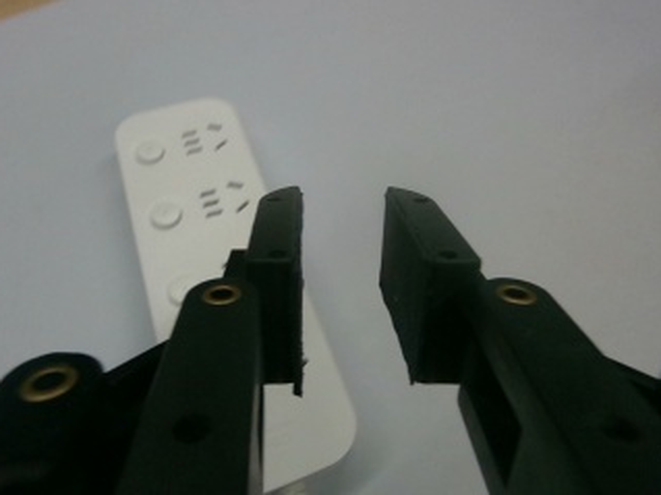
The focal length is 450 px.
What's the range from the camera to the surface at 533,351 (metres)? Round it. 0.06 m
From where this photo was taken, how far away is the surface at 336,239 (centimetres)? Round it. 26 cm
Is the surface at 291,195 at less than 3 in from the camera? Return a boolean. false
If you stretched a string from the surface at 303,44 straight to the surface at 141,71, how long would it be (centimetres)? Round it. 12 cm
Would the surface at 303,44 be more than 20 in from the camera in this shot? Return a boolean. false
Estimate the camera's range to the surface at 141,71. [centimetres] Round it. 32 cm
